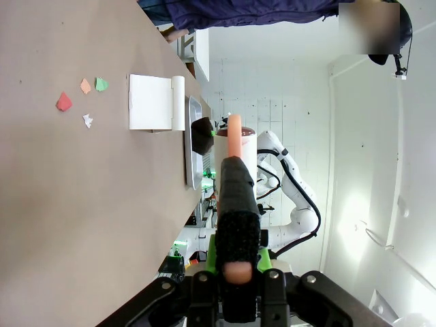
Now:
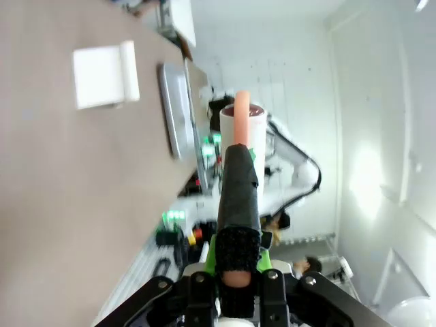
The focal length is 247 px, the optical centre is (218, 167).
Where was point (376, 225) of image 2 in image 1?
[361, 268]
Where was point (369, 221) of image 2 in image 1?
[355, 264]
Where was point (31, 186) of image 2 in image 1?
[90, 195]
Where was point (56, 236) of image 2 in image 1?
[103, 246]
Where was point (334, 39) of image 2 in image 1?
[334, 86]
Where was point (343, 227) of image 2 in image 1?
[329, 269]
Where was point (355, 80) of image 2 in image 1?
[351, 127]
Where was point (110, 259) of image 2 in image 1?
[137, 274]
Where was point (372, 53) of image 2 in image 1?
[370, 102]
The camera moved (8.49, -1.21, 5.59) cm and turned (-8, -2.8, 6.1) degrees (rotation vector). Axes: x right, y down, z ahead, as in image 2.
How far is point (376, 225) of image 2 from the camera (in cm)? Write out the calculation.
Match in image 1: (361, 268)
Lens distortion: too large to triangulate
Estimated depth ≈ 248.8 cm
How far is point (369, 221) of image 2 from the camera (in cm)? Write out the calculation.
Match in image 1: (355, 264)
Lens distortion: too large to triangulate
Estimated depth ≈ 267.9 cm
